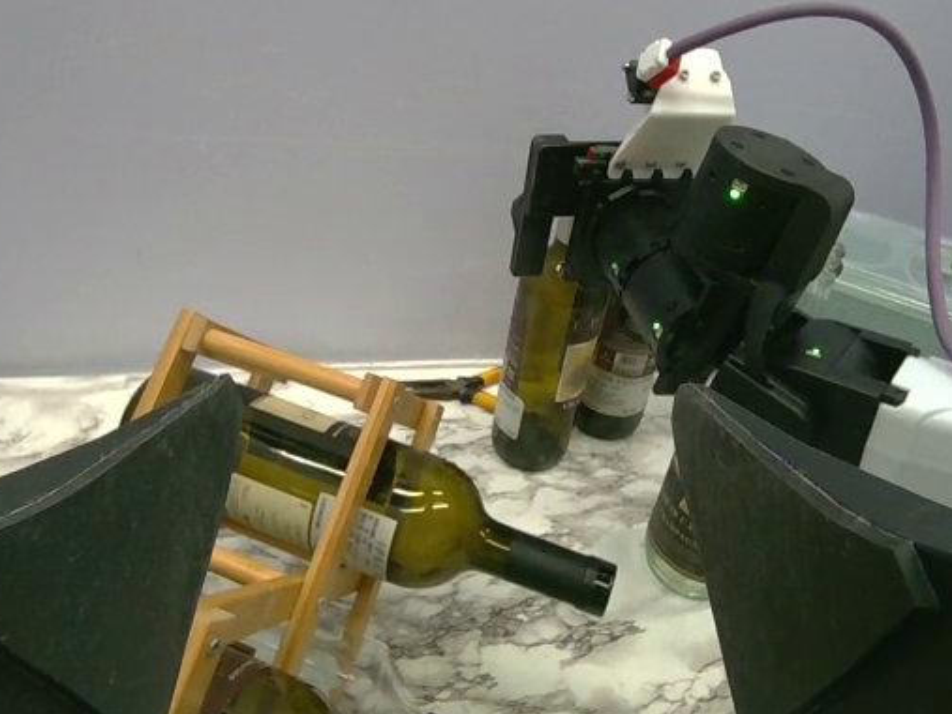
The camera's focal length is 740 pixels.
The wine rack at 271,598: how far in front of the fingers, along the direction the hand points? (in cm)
Approximately 2.8cm

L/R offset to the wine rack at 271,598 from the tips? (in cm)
8.9cm left

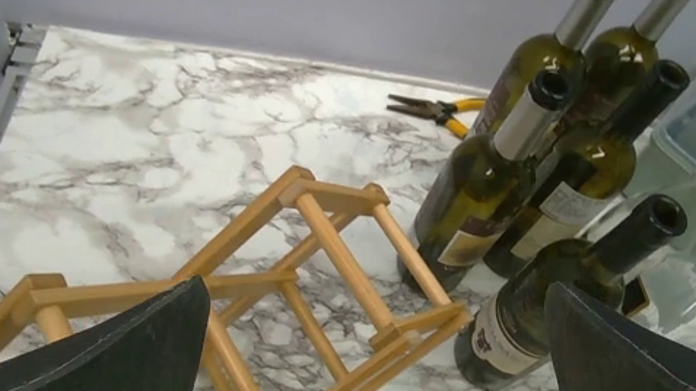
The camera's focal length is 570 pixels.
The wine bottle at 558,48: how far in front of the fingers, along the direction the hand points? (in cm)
Approximately 36.7cm

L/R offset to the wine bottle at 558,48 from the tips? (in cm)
14.7cm right

